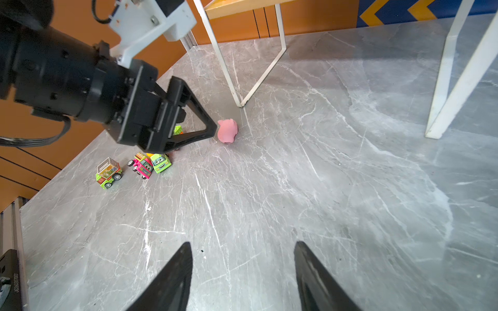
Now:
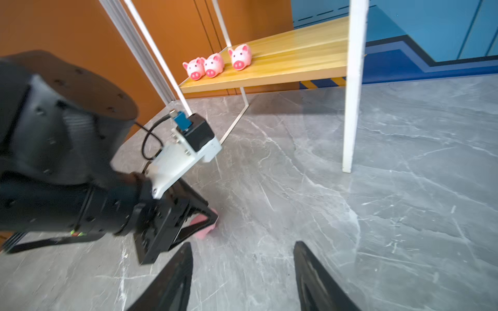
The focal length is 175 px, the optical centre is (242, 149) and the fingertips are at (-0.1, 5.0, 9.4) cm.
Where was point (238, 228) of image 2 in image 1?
[273, 195]
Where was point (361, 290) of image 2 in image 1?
[453, 299]
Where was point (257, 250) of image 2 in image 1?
[297, 223]
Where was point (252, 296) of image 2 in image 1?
[291, 276]
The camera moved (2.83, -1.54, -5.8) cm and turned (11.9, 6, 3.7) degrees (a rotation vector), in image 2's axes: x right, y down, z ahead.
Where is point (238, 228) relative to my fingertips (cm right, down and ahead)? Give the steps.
Same point in image 1: (273, 195)
Lens distortion: small
Corrected for the turn = (273, 195) rotated by (-11.9, -6, -3.7) degrees = (260, 234)
Disparity in x = 260 − 238 = 22 px
Pixels from centre = 260 − 242 = 18 px
Depth = (focal length × move right − pixels from centre × move ahead) ÷ disparity = (175 × 2.83 − 18 × (-5.8)) ÷ 22 = (495.25 − (-104.4)) ÷ 22 = 599.65 ÷ 22 = 27.3 cm
Right of the camera ≈ -0.6 cm
Down from the camera ≈ 11.5 cm
From the fingertips = (right, down, depth) − fingertips = (-0.6, 11.5, 27.3) − (-0.1, 5.0, 9.4) = (-0.5, 6.5, 17.9) cm
Between the fingers? no
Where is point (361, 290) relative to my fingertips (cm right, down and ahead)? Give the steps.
Same point in image 1: (453, 299)
Lens distortion: small
Corrected for the turn = (453, 299) rotated by (-11.9, -6, -3.7) degrees = (460, 333)
Disparity in x = 460 − 361 = 99 px
Pixels from centre = 460 − 242 = 218 px
Depth = (focal length × move right − pixels from centre × move ahead) ÷ disparity = (175 × 2.83 − 218 × (-5.8)) ÷ 99 = (495.25 − (-1264.4)) ÷ 99 = 1759.65 ÷ 99 = 17.8 cm
Right of the camera ≈ 12.2 cm
Down from the camera ≈ 13.5 cm
From the fingertips = (right, down, depth) − fingertips = (12.2, 13.5, 17.8) − (-0.1, 5.0, 9.4) = (12.3, 8.5, 8.4) cm
Between the fingers? no
